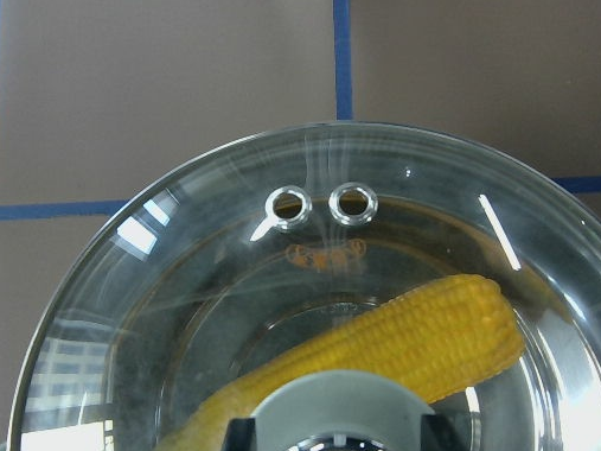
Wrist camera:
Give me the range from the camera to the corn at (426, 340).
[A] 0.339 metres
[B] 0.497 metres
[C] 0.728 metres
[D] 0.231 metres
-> D
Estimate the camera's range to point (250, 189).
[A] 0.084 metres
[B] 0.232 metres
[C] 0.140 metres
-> B
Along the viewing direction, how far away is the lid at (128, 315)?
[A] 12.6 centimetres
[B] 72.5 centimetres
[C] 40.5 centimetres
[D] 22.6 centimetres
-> D
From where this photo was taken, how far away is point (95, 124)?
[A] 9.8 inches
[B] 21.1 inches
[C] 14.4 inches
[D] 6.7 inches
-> C
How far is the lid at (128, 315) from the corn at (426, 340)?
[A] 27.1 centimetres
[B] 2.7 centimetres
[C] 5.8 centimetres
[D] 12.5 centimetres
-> D
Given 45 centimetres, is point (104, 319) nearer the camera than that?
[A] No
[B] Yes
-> B
